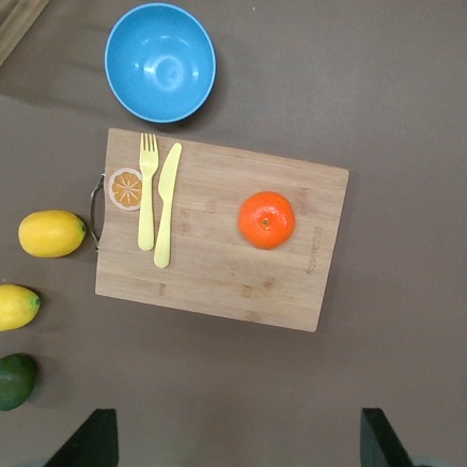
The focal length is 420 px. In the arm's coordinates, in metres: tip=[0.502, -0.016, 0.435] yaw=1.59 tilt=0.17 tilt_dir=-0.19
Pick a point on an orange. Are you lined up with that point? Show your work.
Orange: pixel (266, 214)
Spot straight below the gripper: (268, 236)
Offset right in the image ~ -0.001 m
Offset up in the image ~ 0.028 m
Image right, in the arm's axes = (cos(yaw), sin(yaw)) = (cos(1.59), sin(1.59)) = (-0.019, 1.000)
Image up, in the arm's axes = (-sin(yaw), cos(yaw)) = (-1.000, -0.019)
Move = offset right * image right + offset up * image up = -0.001 * (-0.019, 1.000) + 0.028 * (-1.000, -0.019) = (-0.028, -0.002) m
Goal = tip + move = (0.502, -0.016) + (-0.028, -0.002) = (0.474, -0.018) m
Length of the move = sqrt((-0.028)**2 + (-0.002)**2) = 0.028 m
Lined up (within 0.02 m)? 0.028 >= 0.02, so no
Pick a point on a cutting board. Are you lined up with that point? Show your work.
Cutting board: pixel (221, 277)
Spot straight below the gripper: (268, 236)
Offset right in the image ~ -0.069 m
Offset up in the image ~ -0.069 m
Image right, in the arm's axes = (cos(yaw), sin(yaw)) = (cos(1.59), sin(1.59)) = (-0.019, 1.000)
Image up, in the arm's axes = (-sin(yaw), cos(yaw)) = (-1.000, -0.019)
Move = offset right * image right + offset up * image up = -0.069 * (-0.019, 1.000) + (-0.069) * (-1.000, -0.019) = (0.070, -0.068) m
Goal = tip + move = (0.502, -0.016) + (0.070, -0.068) = (0.572, -0.084) m
Length of the move = sqrt(0.070**2 + (-0.068)**2) = 0.098 m
Lined up (within 0.02 m)? 0.098 >= 0.02, so no
